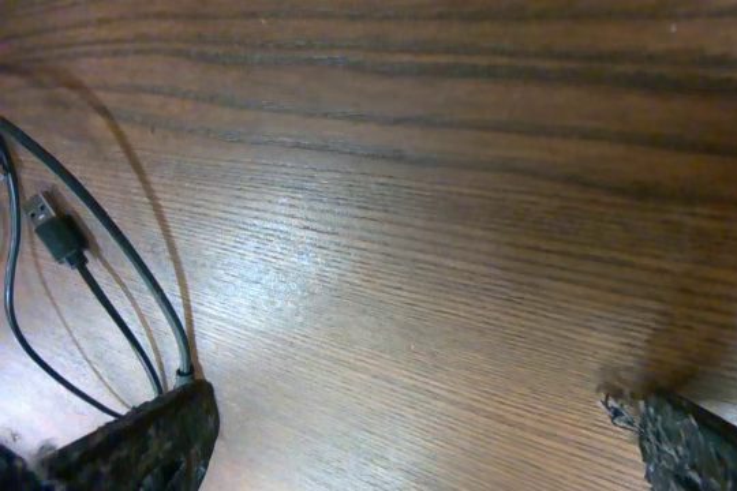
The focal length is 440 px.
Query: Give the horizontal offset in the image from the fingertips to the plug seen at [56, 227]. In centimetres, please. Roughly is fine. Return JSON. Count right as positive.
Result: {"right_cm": -17}
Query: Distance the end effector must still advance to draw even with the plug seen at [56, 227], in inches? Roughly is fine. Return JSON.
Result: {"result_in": 4}
